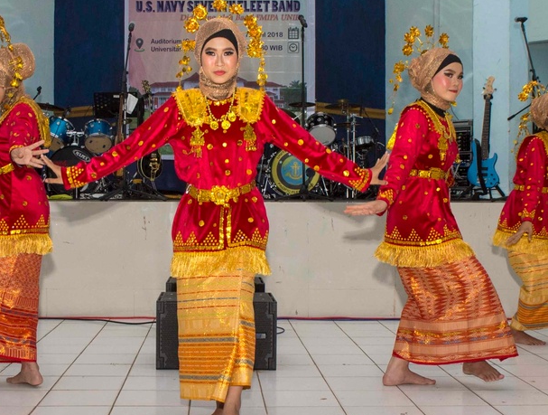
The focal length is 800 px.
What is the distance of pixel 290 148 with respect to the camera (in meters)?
3.13

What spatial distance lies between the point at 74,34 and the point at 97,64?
1.79 feet

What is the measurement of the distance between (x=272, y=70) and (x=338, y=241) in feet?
14.6

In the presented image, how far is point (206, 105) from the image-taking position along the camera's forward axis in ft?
9.95

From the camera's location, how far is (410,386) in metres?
3.94

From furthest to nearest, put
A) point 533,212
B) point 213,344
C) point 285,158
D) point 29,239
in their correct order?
point 285,158
point 533,212
point 29,239
point 213,344

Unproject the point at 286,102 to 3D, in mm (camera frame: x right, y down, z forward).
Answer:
(142, -1222, 9430)

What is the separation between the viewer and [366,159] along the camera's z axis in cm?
962

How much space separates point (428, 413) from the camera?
3400mm

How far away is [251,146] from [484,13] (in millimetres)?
7687

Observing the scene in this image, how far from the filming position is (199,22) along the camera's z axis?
3.14m

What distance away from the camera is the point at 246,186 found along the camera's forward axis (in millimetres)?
3050

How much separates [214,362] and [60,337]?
2486 millimetres

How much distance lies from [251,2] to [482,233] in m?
5.00

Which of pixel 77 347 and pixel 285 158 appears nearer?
pixel 77 347

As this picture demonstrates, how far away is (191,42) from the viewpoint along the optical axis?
10.4 feet

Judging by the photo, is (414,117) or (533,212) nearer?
(414,117)

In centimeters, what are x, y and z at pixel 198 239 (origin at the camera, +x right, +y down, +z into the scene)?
(-29, 12, 303)

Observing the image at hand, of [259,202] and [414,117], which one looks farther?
[414,117]

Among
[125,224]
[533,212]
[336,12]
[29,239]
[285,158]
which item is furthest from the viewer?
[336,12]

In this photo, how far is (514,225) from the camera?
489 cm

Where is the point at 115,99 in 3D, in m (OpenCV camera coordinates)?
(-1.69, -1.14, 8.43)

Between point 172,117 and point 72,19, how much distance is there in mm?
7788
